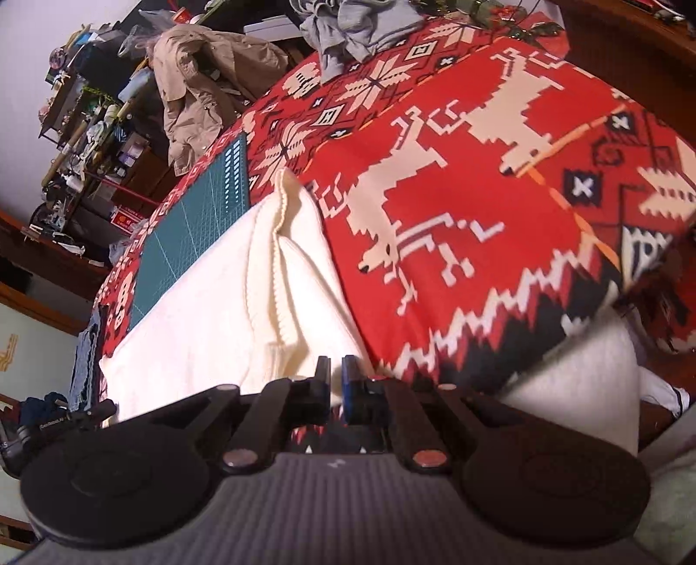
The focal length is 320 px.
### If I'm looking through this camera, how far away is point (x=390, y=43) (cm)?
The distance between the lens and point (x=390, y=43) is 30.3cm.

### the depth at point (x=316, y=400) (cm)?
The z-distance from the camera to point (x=316, y=400) is 9.2cm.

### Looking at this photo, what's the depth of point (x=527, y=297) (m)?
Point (x=527, y=297) has a depth from the camera of 0.128m.

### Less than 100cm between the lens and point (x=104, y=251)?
No

